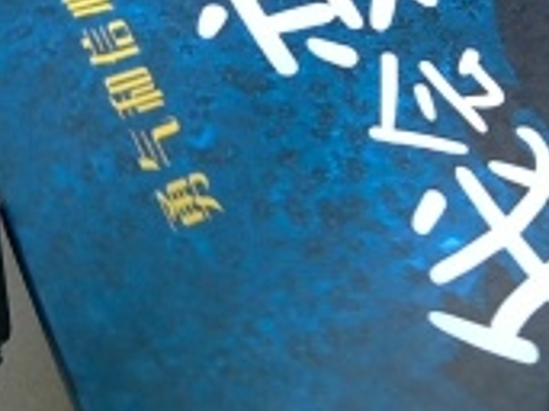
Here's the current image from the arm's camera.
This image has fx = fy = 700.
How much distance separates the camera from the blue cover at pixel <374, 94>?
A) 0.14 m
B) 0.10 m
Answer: B)
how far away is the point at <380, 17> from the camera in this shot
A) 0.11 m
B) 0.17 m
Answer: A)
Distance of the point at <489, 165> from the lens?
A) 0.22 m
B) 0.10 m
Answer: B)
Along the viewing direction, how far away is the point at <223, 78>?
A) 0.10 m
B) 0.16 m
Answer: A)
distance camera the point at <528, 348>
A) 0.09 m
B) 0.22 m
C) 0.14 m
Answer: A)
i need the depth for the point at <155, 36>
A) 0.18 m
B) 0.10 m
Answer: B)
